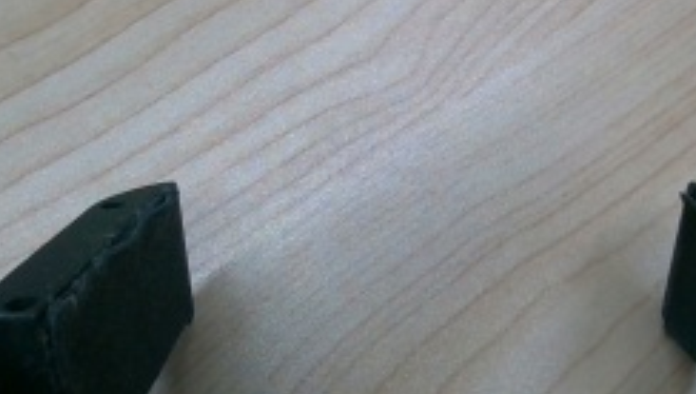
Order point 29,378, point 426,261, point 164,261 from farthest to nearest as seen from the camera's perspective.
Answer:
point 426,261, point 164,261, point 29,378

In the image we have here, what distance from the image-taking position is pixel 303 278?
0.107 m

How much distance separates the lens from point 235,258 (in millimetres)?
109

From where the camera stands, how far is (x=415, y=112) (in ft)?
0.397

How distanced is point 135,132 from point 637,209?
95mm

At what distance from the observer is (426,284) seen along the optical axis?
0.346ft

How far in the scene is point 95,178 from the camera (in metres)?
0.117

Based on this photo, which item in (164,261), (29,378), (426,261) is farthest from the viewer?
(426,261)

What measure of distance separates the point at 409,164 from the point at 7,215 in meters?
0.073

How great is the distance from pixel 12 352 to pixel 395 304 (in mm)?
59

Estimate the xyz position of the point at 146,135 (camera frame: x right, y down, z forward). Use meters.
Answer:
(-0.038, -0.011, 0.121)

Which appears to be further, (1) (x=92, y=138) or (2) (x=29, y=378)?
(1) (x=92, y=138)

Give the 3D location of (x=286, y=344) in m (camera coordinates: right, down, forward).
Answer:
(-0.010, 0.024, 0.102)

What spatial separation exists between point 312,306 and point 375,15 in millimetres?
64

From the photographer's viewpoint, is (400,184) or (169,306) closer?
(169,306)

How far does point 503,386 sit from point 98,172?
8.1 centimetres

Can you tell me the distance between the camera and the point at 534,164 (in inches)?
4.53

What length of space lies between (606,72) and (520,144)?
26 millimetres

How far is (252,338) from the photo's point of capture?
10.3cm

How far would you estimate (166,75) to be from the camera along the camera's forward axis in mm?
127

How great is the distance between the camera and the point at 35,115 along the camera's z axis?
0.123 metres

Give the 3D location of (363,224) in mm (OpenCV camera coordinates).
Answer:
(3, 5, 111)

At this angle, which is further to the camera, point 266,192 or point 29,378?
point 266,192
